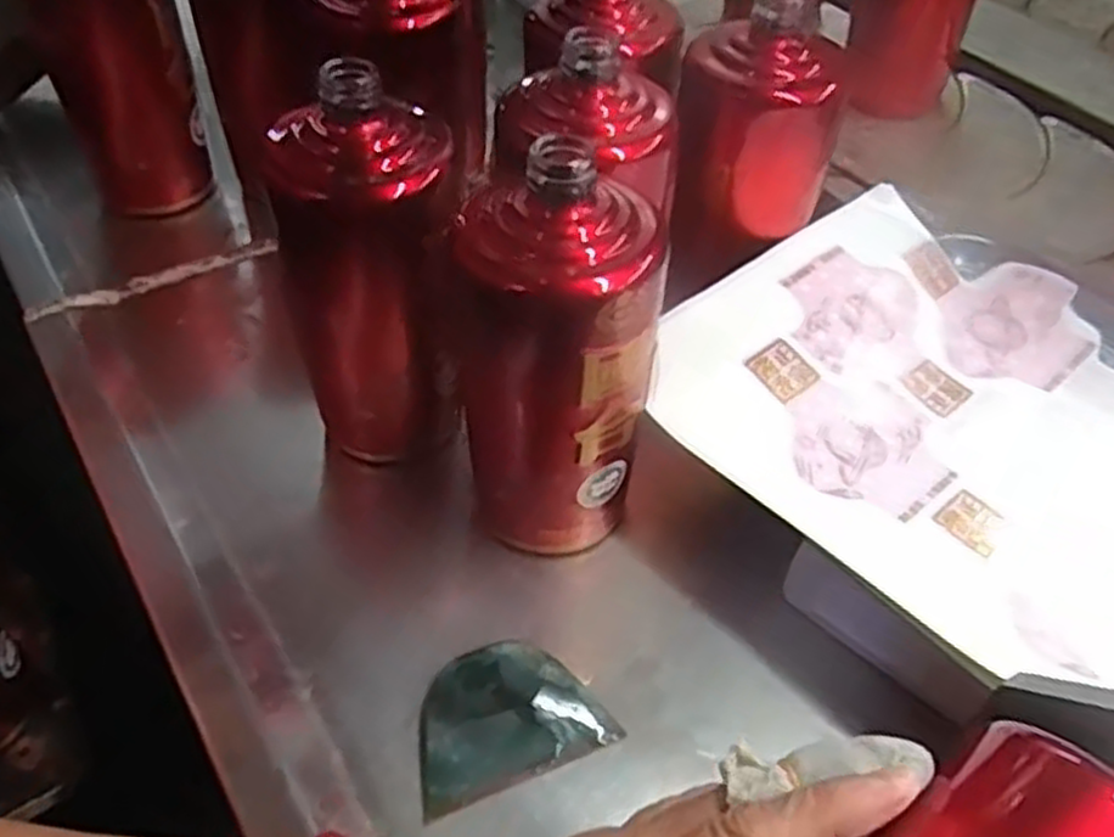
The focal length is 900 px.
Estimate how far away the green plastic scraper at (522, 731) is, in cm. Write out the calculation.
Edge pixels: (422, 816), (624, 731)
True size ≈ 9.2 cm
Size in the image = √((624 − 422)² + (816 − 731)²) = 219 px
Depth = focal length × true size ÷ size in the image = 900 × 9.2 ÷ 219 = 37.8 cm
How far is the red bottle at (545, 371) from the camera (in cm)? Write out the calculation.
Edge pixels: (553, 134), (553, 556)
True size ≈ 18.2 cm
Size in the image = 556 − 134 = 422 px
Depth = focal length × true size ÷ size in the image = 900 × 18.2 ÷ 422 = 38.8 cm
